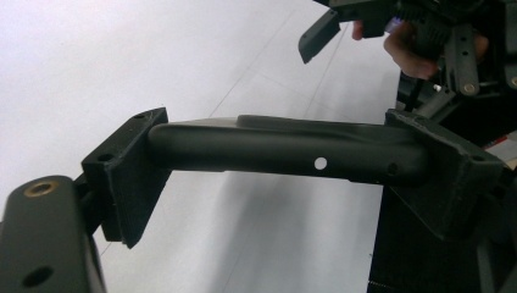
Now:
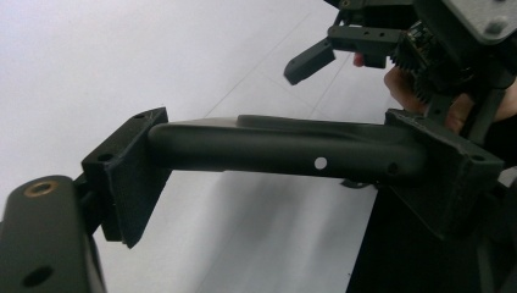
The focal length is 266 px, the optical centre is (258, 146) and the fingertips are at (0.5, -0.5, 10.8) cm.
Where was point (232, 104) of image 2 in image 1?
[231, 104]
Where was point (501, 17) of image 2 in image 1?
out of view
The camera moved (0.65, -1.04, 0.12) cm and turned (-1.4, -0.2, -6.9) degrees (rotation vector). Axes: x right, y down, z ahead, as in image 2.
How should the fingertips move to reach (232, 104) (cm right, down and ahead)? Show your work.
Match in image 1: (231, 104)
Lens distortion: small, but the parallax is too slight for a reliable depth
Depth ~ 29.9 cm
Right of the camera = (x - centre x) * depth / focal length = (232 - 258) * 29.9 / 266 = -2.9 cm
Down from the camera = (y - centre y) * depth / focal length = (104 - 146) * 29.9 / 266 = -4.7 cm
Offset = (right, down, depth) - fingertips = (-2.9, -4.7, 29.9) - (0.5, -0.5, 10.8) = (-3.4, -4.2, 19.1) cm
Between the fingers? no
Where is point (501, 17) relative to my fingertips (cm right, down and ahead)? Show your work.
Match in image 1: out of view, so can't triangulate
Depth ~ 12.0 cm
Right of the camera ~ 11.1 cm
Down from the camera ~ -5.9 cm
Offset = (right, down, depth) - fingertips = (11.1, -5.9, 12.0) - (0.5, -0.5, 10.8) = (10.6, -5.4, 1.2) cm
Between the fingers? no
